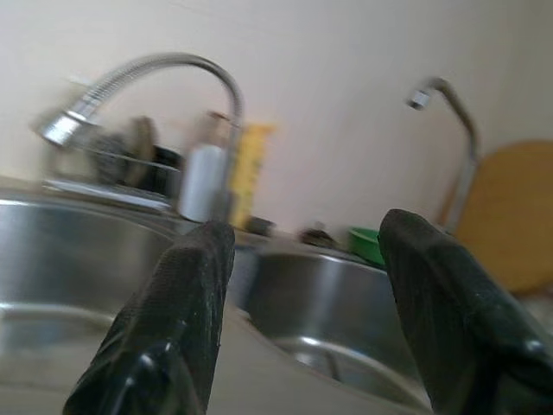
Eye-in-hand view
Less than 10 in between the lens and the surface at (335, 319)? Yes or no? No
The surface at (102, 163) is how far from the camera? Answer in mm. 546 mm
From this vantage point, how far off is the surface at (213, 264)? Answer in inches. 2.9 in
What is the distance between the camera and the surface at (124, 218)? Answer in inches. 20.5 in
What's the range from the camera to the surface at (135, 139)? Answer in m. 0.550 m
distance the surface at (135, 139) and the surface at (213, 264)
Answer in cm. 53.4 cm
